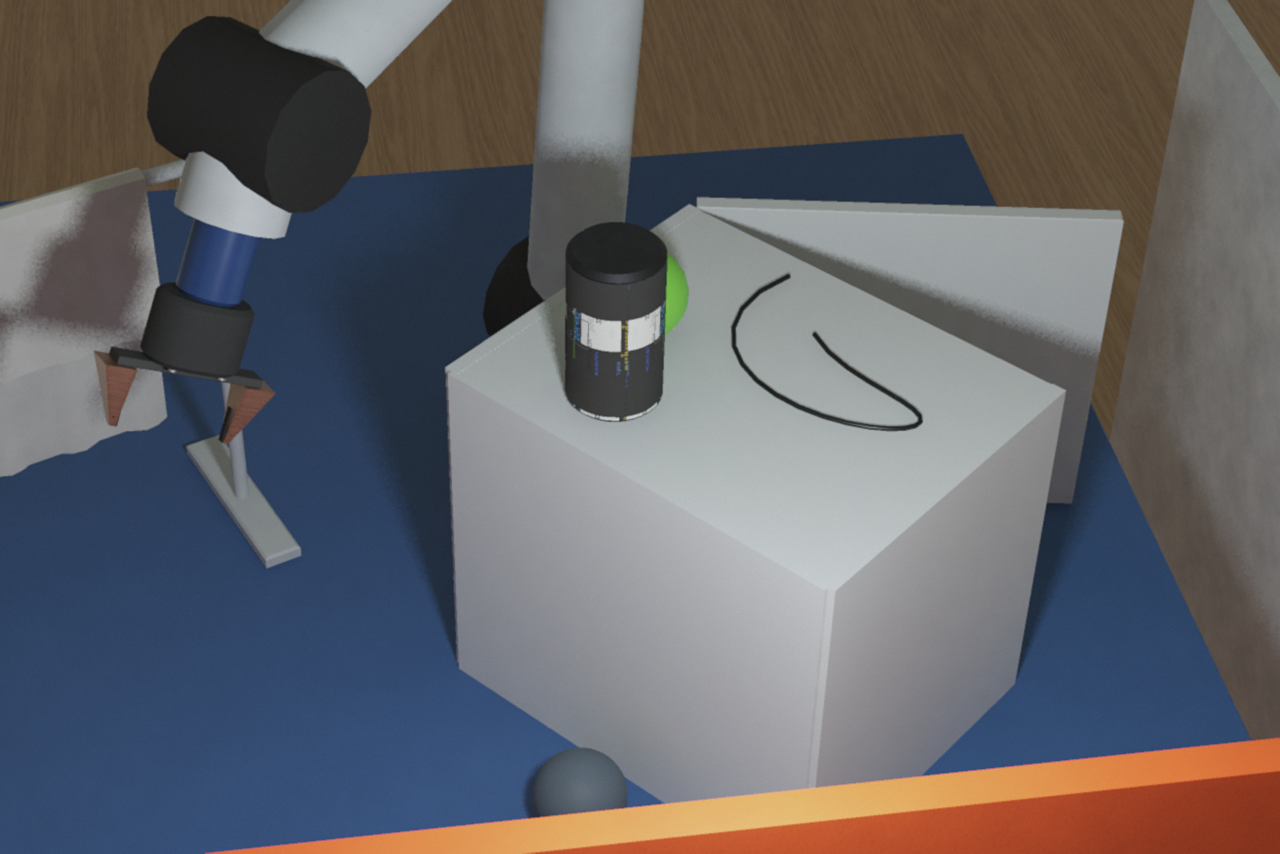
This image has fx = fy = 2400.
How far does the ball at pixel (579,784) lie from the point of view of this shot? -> Maybe 165 cm.
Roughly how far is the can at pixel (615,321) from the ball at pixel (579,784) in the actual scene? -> ~33 cm
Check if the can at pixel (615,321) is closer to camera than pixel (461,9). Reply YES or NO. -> YES
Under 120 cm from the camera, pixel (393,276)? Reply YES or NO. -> NO
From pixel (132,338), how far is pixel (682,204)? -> Around 68 cm, point to point.
